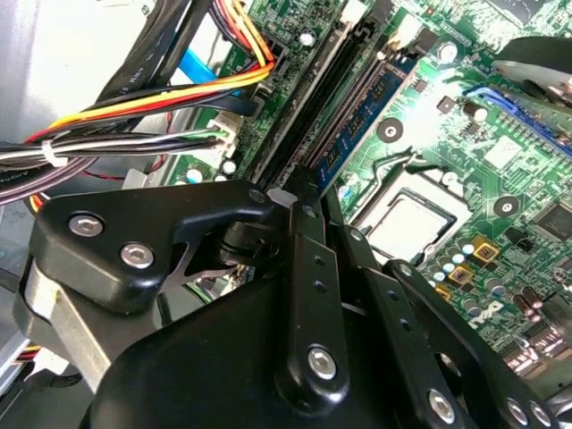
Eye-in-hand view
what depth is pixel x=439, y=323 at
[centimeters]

10.6

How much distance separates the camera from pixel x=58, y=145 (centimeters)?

11.6

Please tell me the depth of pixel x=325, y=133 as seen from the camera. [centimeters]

16.0

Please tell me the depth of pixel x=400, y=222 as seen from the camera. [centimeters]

18.1

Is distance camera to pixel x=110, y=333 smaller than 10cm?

yes

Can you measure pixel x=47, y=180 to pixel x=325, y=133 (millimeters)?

112

